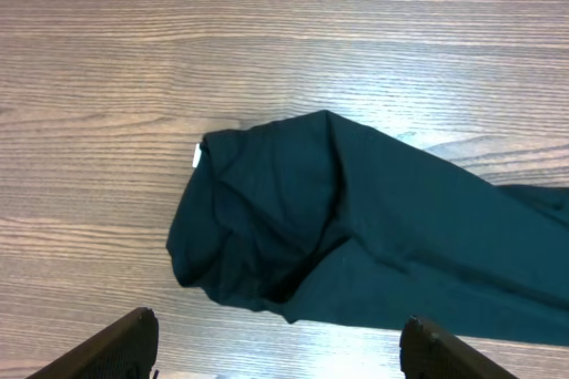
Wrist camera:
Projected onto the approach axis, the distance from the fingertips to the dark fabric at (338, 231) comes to 25 cm.
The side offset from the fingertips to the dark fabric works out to 6 cm right.
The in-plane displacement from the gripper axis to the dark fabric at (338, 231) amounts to 6 cm right and 12 cm down.
